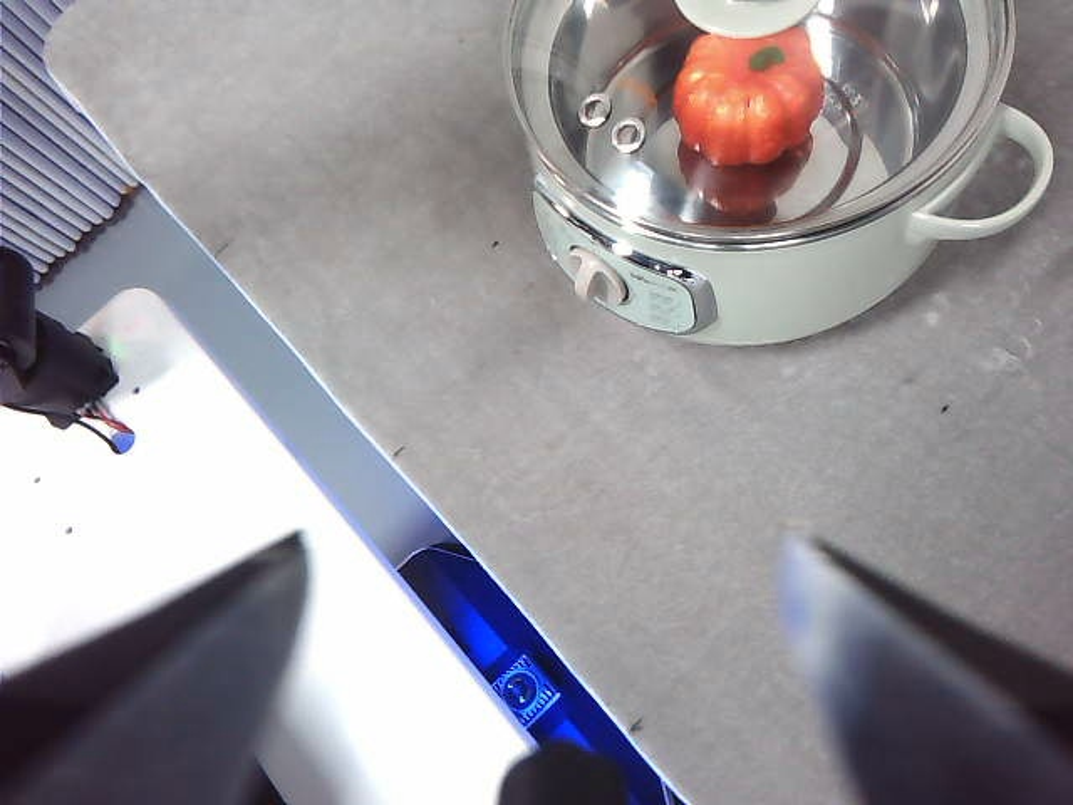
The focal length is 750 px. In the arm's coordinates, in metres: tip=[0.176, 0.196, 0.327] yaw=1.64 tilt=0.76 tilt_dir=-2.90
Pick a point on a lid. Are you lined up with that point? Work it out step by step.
Lid: at (914, 71)
Going straight down, the gripper lands at: (634, 648)
Gap right in the picture ≈ 0.165 m
Gap up in the picture ≈ 0.291 m
Picture right, in the arm's axes = (cos(yaw), sin(yaw)) = (cos(1.64), sin(1.64)) = (-0.069, 0.998)
Picture up, in the arm's axes = (-sin(yaw), cos(yaw)) = (-0.998, -0.069)
Move = gap right × picture right + gap up × picture up = 0.165 × (-0.069, 0.998) + 0.291 × (-0.998, -0.069) = (-0.302, 0.145) m
Target = tip + move = (0.176, 0.196) + (-0.302, 0.145) = (-0.126, 0.341) m
Length of the move = √((-0.302)² + 0.145²) = 0.335 m
Lined up (within 0.02 m)? 0.335 ≥ 0.02, so no
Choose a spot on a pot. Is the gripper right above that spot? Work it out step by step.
Pot: at (829, 225)
Going straight down, the gripper lands at: (634, 648)
Gap right in the picture ≈ 0.098 m
Gap up in the picture ≈ 0.171 m
Picture right, in the arm's axes = (cos(yaw), sin(yaw)) = (cos(1.64), sin(1.64)) = (-0.069, 0.998)
Picture up, in the arm's axes = (-sin(yaw), cos(yaw)) = (-0.998, -0.069)
Move = gap right × picture right + gap up × picture up = 0.098 × (-0.069, 0.998) + 0.171 × (-0.998, -0.069) = (-0.177, 0.086) m
Target = tip + move = (0.176, 0.196) + (-0.177, 0.086) = (-0.001, 0.282) m
Length of the move = √((-0.177)² + 0.086²) = 0.197 m
Lined up (within 0.02 m)? 0.197 ≥ 0.02, so no
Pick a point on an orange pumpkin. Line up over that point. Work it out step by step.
Orange pumpkin: at (746, 93)
Going straight down, the gripper lands at: (634, 648)
Gap right in the picture ≈ 0.074 m
Gap up in the picture ≈ 0.277 m
Picture right, in the arm's axes = (cos(yaw), sin(yaw)) = (cos(1.64), sin(1.64)) = (-0.069, 0.998)
Picture up, in the arm's axes = (-sin(yaw), cos(yaw)) = (-0.998, -0.069)
Move = gap right × picture right + gap up × picture up = 0.074 × (-0.069, 0.998) + 0.277 × (-0.998, -0.069) = (-0.282, 0.055) m
Target = tip + move = (0.176, 0.196) + (-0.282, 0.055) = (-0.106, 0.251) m
Length of the move = √((-0.282)² + 0.055²) = 0.287 m
Lined up before the move (within 0.02 m)? 0.287 ≥ 0.02, so no
